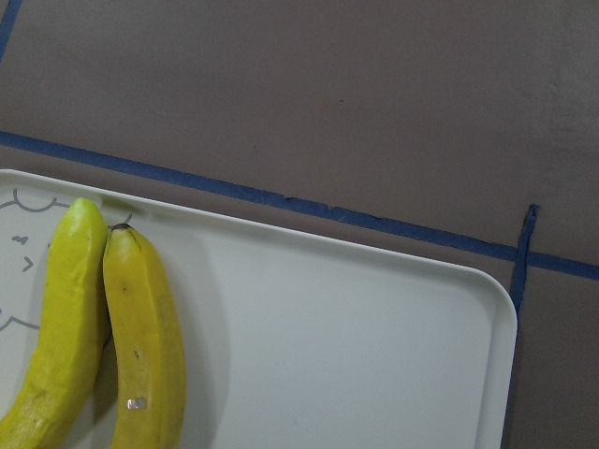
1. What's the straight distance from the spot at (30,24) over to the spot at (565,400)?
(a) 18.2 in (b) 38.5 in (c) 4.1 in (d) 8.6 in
a
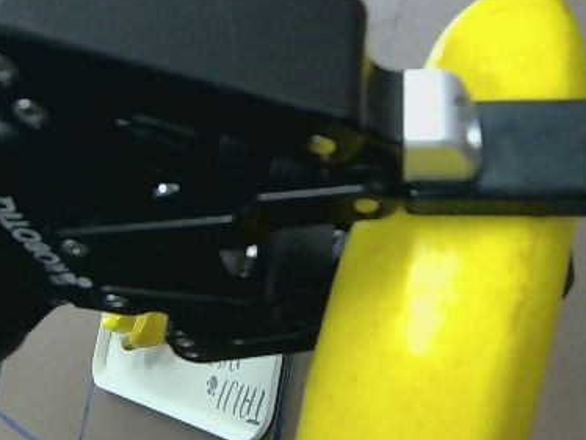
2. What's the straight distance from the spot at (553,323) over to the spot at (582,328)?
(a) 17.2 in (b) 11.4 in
b
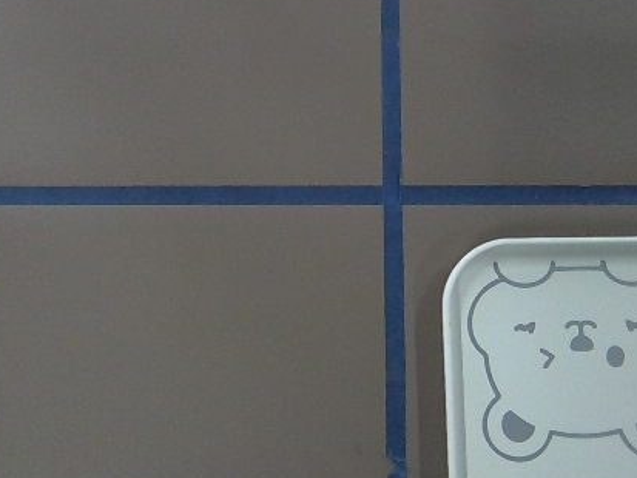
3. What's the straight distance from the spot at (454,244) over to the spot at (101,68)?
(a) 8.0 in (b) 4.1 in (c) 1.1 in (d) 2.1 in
a
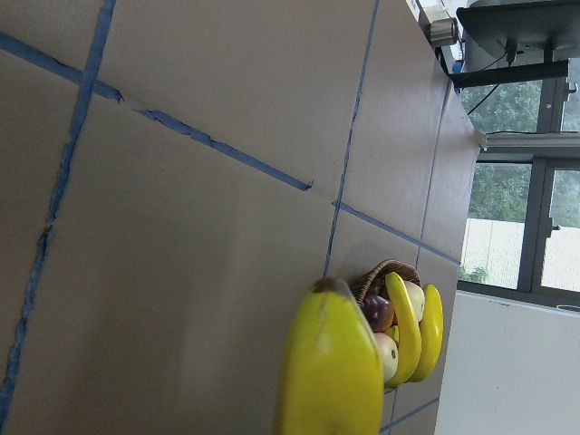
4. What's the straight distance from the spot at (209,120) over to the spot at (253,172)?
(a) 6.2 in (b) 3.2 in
b
